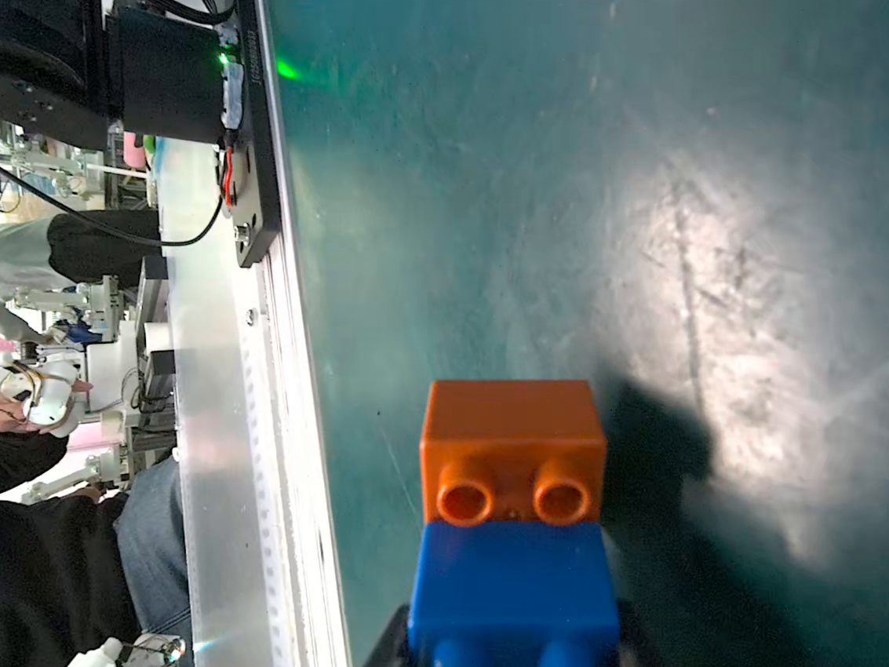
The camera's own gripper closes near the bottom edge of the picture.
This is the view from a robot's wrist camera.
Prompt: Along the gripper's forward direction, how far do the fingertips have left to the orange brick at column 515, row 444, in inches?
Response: Approx. 0.4 inches.

